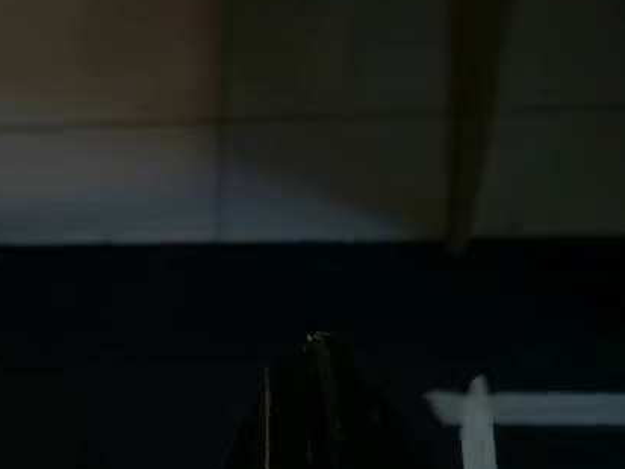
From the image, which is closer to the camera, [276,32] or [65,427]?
[65,427]

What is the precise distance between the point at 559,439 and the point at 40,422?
0.51m

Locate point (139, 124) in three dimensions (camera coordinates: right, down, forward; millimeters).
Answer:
(-226, -142, 774)

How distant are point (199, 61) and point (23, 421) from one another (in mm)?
498

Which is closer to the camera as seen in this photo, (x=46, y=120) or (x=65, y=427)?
(x=65, y=427)

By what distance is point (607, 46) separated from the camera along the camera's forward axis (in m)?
0.85

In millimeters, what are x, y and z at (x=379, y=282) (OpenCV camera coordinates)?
(70, 53, 673)

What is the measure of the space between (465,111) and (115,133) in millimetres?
465

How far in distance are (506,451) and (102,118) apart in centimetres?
61.0

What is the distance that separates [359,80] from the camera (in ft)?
2.65

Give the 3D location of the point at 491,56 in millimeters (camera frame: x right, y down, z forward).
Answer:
(124, -125, 443)

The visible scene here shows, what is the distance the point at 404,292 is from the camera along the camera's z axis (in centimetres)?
66.6

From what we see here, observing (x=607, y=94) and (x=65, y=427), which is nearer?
(x=65, y=427)

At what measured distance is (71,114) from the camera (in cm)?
77.5

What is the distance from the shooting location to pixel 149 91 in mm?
792

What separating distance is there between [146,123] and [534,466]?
1.935 ft

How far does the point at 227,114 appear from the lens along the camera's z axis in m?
0.78

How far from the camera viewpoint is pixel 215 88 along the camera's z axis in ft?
2.62

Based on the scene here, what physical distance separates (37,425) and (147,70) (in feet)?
1.54

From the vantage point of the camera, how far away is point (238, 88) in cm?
79.8

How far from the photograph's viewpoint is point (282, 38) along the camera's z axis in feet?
2.71
